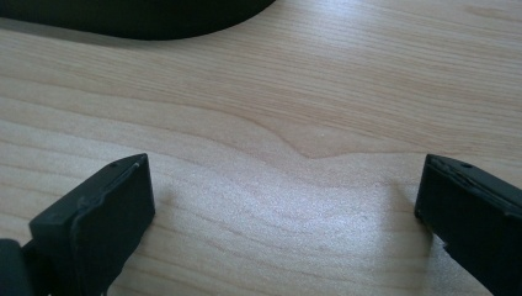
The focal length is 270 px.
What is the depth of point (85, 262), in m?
0.055
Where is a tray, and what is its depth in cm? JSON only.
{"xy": [136, 15], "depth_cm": 12.1}
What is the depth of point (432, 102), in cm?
11.6
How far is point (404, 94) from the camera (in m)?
0.118
